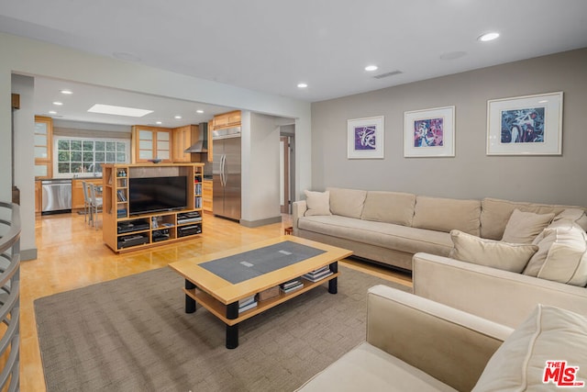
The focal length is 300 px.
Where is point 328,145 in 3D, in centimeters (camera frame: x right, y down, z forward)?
(65, -93, 550)

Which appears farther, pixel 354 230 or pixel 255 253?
pixel 354 230

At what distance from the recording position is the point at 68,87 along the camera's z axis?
4648mm

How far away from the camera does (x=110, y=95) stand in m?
5.08

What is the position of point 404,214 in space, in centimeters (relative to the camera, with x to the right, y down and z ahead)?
(151, 25, 409)

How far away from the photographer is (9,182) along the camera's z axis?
9.56 feet

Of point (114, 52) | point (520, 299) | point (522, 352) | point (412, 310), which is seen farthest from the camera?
point (114, 52)

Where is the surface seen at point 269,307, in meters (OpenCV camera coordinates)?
(-0.19, 0.86, 2.33)

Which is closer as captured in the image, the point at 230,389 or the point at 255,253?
the point at 230,389

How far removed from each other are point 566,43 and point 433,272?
113 inches

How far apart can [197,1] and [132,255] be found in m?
3.35

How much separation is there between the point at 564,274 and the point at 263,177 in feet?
16.6

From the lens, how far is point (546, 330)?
30.8 inches

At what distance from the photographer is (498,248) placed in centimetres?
184

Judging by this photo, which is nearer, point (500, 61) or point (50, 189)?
point (500, 61)

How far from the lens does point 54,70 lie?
10.0ft

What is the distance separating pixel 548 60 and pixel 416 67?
1.32m

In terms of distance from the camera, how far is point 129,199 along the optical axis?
435 cm

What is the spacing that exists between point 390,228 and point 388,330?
2609 mm

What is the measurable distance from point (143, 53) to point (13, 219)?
2.37m

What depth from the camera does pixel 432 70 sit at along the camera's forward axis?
12.4 ft

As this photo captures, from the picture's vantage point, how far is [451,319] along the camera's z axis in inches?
47.9

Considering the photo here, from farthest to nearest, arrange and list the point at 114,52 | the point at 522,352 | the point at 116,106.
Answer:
the point at 116,106 → the point at 114,52 → the point at 522,352
